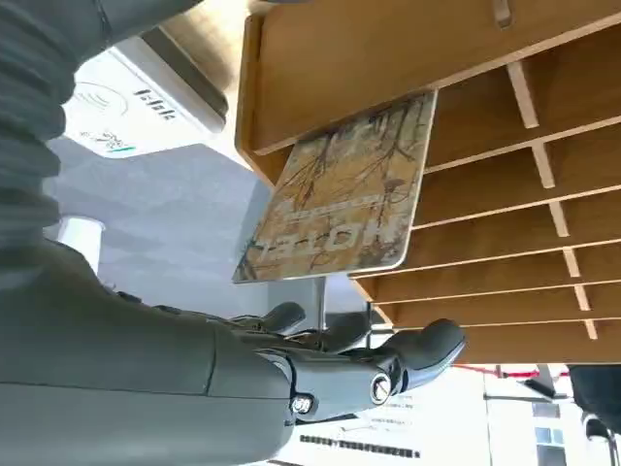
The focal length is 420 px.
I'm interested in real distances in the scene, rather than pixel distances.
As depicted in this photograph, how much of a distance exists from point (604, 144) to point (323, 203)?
91 mm

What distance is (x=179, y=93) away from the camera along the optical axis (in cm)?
19.4

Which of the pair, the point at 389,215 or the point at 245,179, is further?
the point at 245,179

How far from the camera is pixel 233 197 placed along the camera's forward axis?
7.513 ft

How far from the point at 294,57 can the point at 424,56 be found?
58 mm

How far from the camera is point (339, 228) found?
104 mm

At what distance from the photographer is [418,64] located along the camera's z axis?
0.119m

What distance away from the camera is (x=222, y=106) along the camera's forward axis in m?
0.219

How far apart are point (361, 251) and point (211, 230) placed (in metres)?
2.787

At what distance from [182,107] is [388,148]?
121 mm

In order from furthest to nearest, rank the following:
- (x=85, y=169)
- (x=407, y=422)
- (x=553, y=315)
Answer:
(x=407, y=422)
(x=85, y=169)
(x=553, y=315)

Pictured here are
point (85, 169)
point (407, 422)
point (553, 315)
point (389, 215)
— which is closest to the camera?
point (389, 215)

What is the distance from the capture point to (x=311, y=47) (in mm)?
153

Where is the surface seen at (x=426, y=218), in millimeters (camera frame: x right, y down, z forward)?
(44, -5, 158)

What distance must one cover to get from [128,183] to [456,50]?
227.5 centimetres

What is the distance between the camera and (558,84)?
0.116 metres

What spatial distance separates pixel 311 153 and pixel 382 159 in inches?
1.25

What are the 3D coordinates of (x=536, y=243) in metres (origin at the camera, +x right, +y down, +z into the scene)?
(0.084, 0.004, 0.151)

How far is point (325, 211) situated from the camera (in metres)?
0.112

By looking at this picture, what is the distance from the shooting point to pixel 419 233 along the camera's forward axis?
18.6 cm

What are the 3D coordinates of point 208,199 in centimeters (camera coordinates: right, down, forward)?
(-55.1, -18.1, 232.2)

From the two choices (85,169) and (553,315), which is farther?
(85,169)

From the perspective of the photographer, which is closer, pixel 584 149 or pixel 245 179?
pixel 584 149
